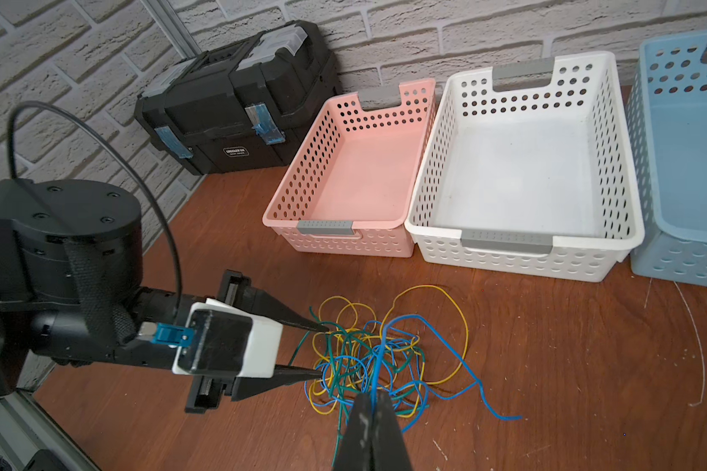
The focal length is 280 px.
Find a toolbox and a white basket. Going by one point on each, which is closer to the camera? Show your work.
Toolbox: at (230, 108), depth ≈ 51.2 cm
White basket: at (525, 201), depth ≈ 37.8 cm
Depths: 37.8 < 51.2
Closer to the camera: white basket
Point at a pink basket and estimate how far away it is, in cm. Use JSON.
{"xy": [339, 203], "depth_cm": 48.2}
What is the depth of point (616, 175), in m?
0.297
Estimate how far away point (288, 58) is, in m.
0.469
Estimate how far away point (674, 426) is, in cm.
23.2
